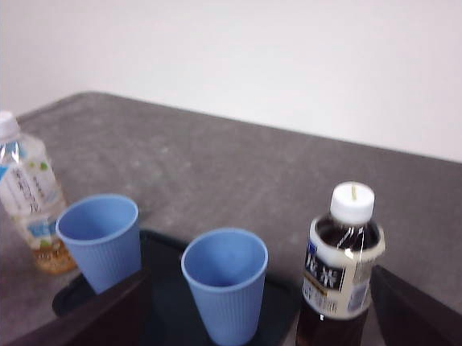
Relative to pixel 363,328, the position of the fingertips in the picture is higher.
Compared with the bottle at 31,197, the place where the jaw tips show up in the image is lower.
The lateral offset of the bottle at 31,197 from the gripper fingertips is 25 centimeters to the left.
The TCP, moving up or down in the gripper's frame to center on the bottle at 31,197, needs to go 8 centimeters down.
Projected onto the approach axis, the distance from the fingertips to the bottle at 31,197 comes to 27 centimeters.
